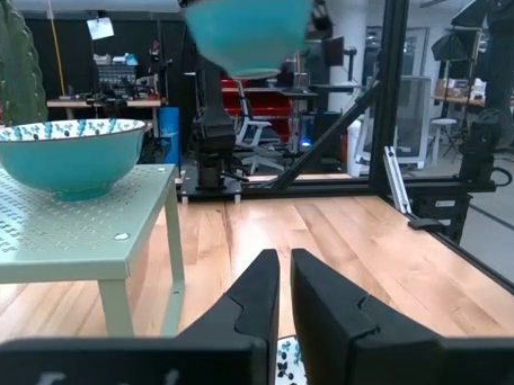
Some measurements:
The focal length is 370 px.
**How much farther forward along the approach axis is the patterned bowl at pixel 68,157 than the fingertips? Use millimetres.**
153 millimeters

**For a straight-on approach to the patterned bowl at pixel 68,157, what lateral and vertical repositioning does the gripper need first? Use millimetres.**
140 millimeters to the left / 0 millimeters up

